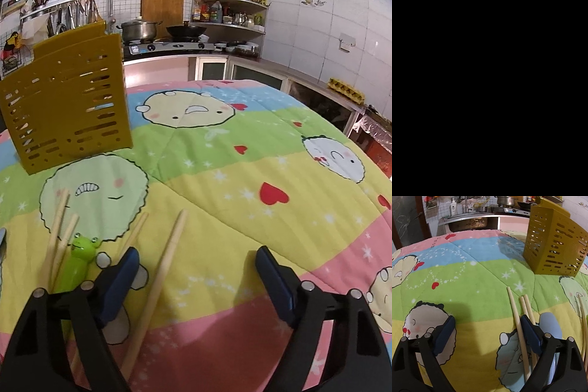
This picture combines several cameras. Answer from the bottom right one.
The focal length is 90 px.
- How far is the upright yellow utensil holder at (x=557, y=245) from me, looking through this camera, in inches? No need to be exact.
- about 4 inches
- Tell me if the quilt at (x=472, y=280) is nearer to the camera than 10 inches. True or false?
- true
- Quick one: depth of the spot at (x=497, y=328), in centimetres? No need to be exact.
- about 11 centimetres
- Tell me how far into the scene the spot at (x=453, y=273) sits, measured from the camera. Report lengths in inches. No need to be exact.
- about 6 inches
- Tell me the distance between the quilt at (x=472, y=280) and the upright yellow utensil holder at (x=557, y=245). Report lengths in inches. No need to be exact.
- about 6 inches
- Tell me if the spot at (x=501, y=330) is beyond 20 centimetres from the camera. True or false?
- false
